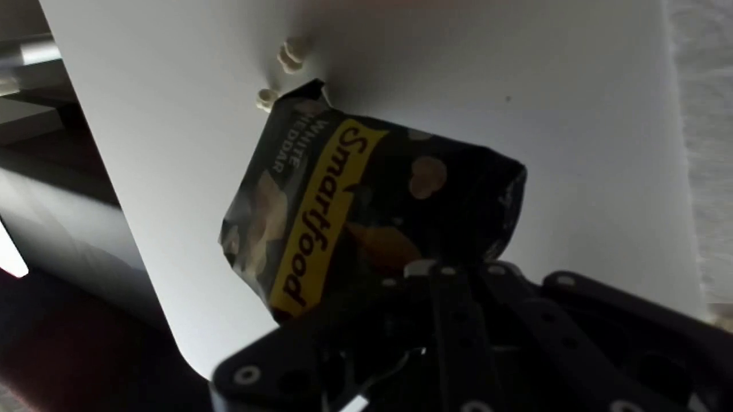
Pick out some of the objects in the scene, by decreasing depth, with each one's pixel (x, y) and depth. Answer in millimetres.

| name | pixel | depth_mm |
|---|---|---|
| white popcorn piece | [265, 98] | 294 |
| white popcorn piece | [290, 66] | 258 |
| white popcorn piece | [296, 48] | 253 |

